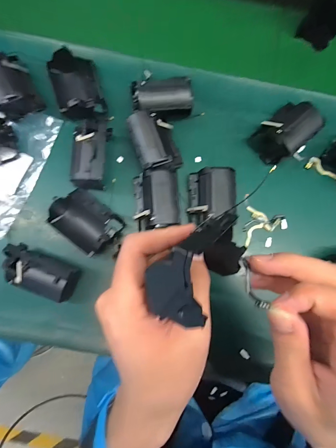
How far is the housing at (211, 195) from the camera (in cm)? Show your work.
Endpoints: (201, 168), (201, 222)
Physical span ≈ 6.2 cm
Apparent span = 222 - 168 = 54 px
Focal length ≈ 260 px
Distance = focal length * physical span / apparent span = 260 * 6.2 / 54 = 29.9 cm
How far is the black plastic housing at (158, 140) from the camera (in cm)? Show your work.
Endpoints: (141, 111), (159, 165)
Physical span ≈ 6.7 cm
Apparent span = sqrt((159 - 141)^2 + (165 - 111)^2) = 57 px
Distance = focal length * physical span / apparent span = 260 * 6.7 / 57 = 30.6 cm
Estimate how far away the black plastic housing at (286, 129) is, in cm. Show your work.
Endpoints: (258, 156), (316, 107)
Physical span ≈ 9.0 cm
Apparent span = sqrt((316 - 258)^2 + (156 - 107)^2) = 76 px
Distance = focal length * physical span / apparent span = 260 * 9.0 / 76 = 30.8 cm
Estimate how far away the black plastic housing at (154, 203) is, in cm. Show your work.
Endpoints: (156, 167), (156, 228)
Physical span ≈ 6.9 cm
Apparent span = 228 - 167 = 61 px
Distance = focal length * physical span / apparent span = 260 * 6.9 / 61 = 29.4 cm
